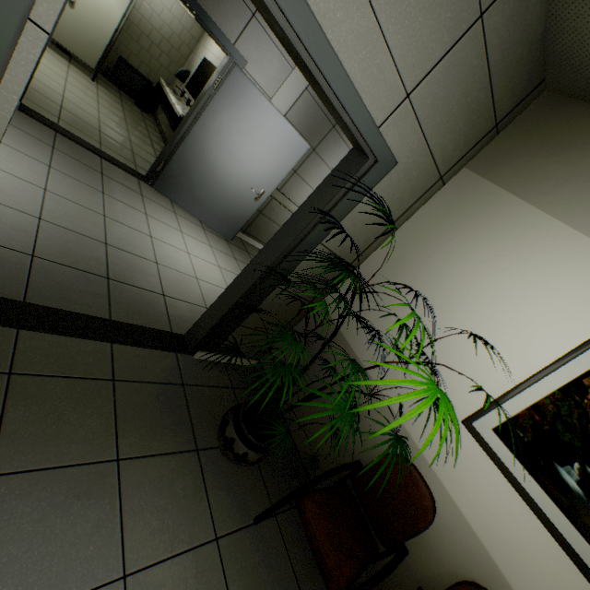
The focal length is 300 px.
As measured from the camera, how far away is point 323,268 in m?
2.33

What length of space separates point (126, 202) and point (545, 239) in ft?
13.5

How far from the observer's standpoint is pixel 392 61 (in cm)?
153

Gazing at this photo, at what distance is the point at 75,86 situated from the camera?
205 inches

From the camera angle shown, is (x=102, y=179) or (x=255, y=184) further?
(x=255, y=184)

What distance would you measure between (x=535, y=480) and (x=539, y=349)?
71cm

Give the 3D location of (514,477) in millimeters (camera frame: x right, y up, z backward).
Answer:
(1219, -1010, -1636)

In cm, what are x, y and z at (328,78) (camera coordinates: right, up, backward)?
(16, 106, -144)

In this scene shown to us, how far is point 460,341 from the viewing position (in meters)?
2.00

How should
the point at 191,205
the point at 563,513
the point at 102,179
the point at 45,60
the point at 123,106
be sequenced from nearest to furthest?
the point at 563,513
the point at 102,179
the point at 191,205
the point at 45,60
the point at 123,106

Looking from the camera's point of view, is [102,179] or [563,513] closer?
[563,513]

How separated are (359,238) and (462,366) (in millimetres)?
1187

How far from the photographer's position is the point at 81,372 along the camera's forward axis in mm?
1776

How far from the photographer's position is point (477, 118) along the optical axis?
2041 millimetres

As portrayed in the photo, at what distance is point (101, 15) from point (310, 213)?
7035 mm

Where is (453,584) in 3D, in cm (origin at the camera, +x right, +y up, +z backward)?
(84, -154, -157)

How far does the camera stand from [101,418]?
167 centimetres

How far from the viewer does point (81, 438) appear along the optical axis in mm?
1539

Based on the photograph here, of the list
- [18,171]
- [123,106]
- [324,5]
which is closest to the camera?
[324,5]

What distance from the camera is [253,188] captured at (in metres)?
4.75

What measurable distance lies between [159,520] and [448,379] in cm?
189

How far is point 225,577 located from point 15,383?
149cm

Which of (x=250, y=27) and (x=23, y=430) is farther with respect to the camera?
(x=250, y=27)
